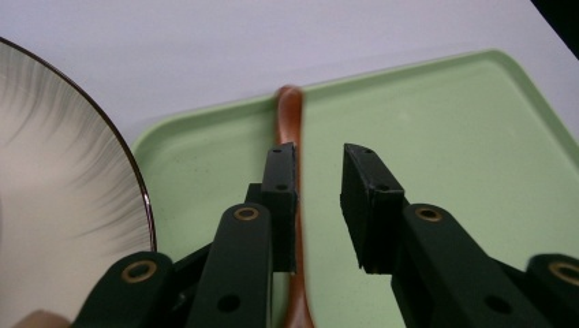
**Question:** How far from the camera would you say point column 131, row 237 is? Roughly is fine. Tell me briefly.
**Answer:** Roughly 0.10 m from the viewpoint.

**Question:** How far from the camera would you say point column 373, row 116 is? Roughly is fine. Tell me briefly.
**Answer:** Roughly 0.21 m from the viewpoint.

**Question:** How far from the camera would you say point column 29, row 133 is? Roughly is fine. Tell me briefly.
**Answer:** Roughly 0.11 m from the viewpoint.

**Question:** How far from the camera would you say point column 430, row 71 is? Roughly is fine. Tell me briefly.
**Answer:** Roughly 0.25 m from the viewpoint.

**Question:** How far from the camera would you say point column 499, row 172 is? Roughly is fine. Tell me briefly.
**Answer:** Roughly 0.24 m from the viewpoint.

